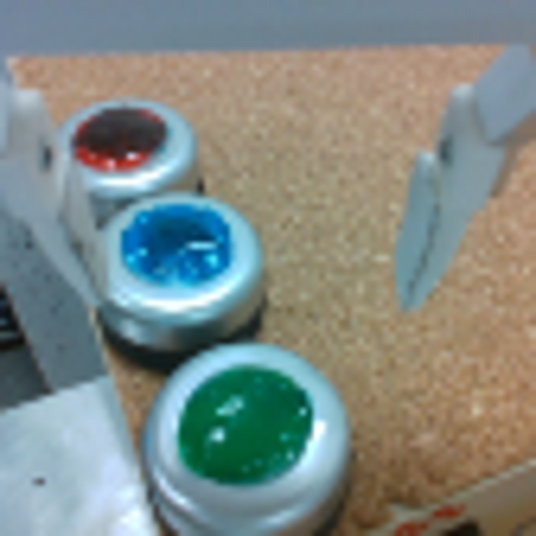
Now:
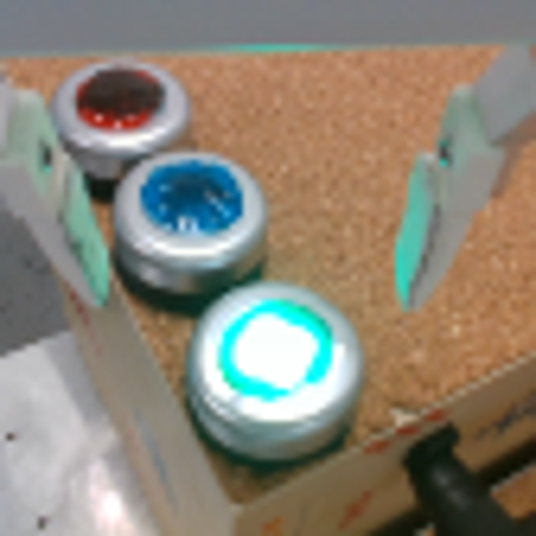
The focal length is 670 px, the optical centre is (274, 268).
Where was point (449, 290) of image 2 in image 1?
[473, 362]
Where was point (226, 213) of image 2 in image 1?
[214, 263]
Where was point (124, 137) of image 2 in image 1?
[117, 176]
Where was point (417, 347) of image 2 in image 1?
[428, 429]
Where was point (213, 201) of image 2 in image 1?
[201, 248]
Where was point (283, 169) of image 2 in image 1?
[297, 218]
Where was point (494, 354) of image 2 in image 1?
[521, 442]
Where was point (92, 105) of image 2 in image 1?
[88, 144]
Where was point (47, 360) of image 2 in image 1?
[80, 407]
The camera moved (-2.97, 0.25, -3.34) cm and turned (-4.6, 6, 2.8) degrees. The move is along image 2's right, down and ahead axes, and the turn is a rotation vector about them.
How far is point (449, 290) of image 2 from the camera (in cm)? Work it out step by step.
In image 1: (473, 362)
Lens distortion: small
Without the rotation = (473, 362) rotated by (4.6, -6, -2.8) degrees = (400, 298)
Disparity in x = 400 - 449 = -49 px
Pixels from centre = 400 - 274 = 126 px
Depth = (focal length * move right - pixels from centre * move ahead) / disparity = (670 * (-2.97) - 126 * (-3.34)) / (-49) = (-1989.9 - (-420.84)) / (-49) = -1569.06 / (-49) = 32.0 cm
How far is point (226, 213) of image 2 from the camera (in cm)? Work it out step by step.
In image 1: (214, 263)
Lens distortion: small
Without the rotation = (214, 263) rotated by (4.6, -6, -2.8) degrees = (140, 213)
Disparity in x = 140 - 226 = -86 px
Pixels from centre = 140 - 274 = -134 px
Depth = (focal length * move right - pixels from centre * move ahead) / disparity = (670 * (-2.97) - (-134) * (-3.34)) / (-86) = (-1989.9 - 447.56) / (-86) = -2437.46 / (-86) = 28.3 cm
